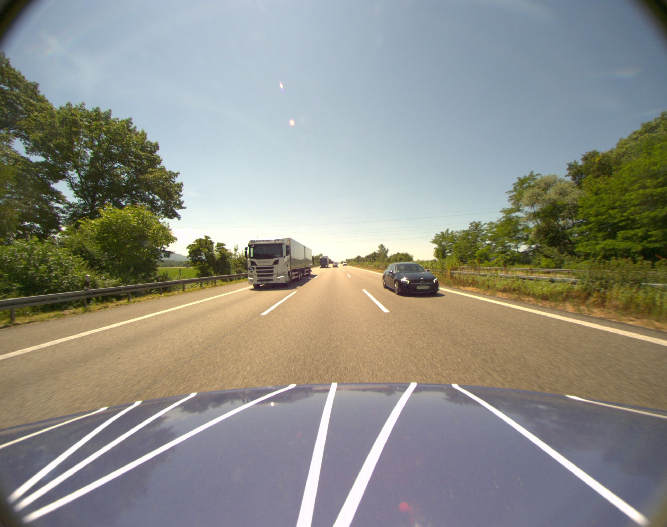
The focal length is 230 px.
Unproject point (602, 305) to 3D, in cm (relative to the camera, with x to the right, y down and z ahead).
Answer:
(726, 106, 636)

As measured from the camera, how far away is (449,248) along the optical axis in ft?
202

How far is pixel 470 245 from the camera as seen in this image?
50.8 metres

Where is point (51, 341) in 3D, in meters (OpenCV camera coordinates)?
(-6.87, 1.83, 5.68)

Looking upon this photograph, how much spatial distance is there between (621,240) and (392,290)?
3144 cm

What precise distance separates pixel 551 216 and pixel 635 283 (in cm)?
3776

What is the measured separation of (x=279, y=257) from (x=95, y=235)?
13240 mm

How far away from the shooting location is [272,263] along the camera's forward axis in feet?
49.3

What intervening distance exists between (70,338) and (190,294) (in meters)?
8.90

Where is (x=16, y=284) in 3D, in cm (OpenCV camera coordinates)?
(-1299, 75, 955)

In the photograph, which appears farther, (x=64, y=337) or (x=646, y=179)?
(x=646, y=179)

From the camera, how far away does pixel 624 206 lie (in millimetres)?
25954

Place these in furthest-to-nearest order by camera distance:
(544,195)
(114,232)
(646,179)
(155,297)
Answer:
(544,195) → (646,179) → (114,232) → (155,297)

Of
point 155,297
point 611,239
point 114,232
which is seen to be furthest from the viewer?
point 611,239

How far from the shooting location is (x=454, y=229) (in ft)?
197

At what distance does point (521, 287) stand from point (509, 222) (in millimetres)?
43117

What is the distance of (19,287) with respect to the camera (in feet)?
30.7

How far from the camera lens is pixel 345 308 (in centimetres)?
849

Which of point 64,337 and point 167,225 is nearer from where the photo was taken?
point 64,337

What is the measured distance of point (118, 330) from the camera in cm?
645

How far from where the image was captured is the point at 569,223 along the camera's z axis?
37.5 m

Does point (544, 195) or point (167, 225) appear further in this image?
point (544, 195)

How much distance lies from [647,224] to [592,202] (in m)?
6.38
